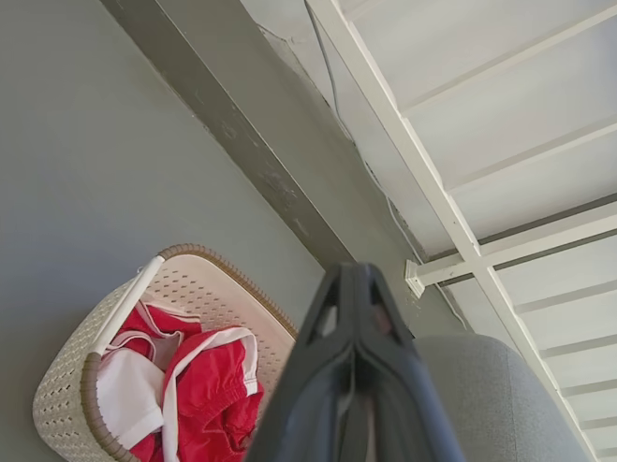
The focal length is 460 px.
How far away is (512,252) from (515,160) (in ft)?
0.714

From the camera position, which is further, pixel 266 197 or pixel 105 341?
pixel 266 197

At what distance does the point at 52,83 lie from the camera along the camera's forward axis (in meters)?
0.580

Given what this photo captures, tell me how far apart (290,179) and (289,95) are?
0.667 feet

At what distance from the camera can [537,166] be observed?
107.4 centimetres

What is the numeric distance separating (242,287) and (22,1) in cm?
45.0

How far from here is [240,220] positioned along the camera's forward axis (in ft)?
2.541

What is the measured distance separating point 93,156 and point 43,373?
27.2 centimetres

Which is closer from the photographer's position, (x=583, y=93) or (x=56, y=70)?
(x=56, y=70)

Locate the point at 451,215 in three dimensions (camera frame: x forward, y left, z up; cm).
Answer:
(93.8, -29.8, 3.4)

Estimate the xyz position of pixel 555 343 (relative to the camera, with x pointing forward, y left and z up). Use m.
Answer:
(1.164, -0.659, -0.300)

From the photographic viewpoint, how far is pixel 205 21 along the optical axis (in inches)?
30.12

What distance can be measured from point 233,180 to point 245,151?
0.178 ft

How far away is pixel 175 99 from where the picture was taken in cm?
75.2

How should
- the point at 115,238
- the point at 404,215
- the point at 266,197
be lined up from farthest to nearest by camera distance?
the point at 404,215 > the point at 266,197 > the point at 115,238

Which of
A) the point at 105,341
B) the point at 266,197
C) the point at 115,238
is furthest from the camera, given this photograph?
the point at 266,197

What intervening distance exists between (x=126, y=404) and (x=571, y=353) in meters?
1.095

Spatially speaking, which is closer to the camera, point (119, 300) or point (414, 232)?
point (119, 300)

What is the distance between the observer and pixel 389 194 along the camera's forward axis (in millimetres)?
1175

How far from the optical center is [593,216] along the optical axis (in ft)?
2.928

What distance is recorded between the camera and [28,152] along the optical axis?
20.59 inches

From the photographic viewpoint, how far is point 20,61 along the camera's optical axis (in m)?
0.554

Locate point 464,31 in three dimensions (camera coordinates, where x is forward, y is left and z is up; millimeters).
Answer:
(953, -327, 421)
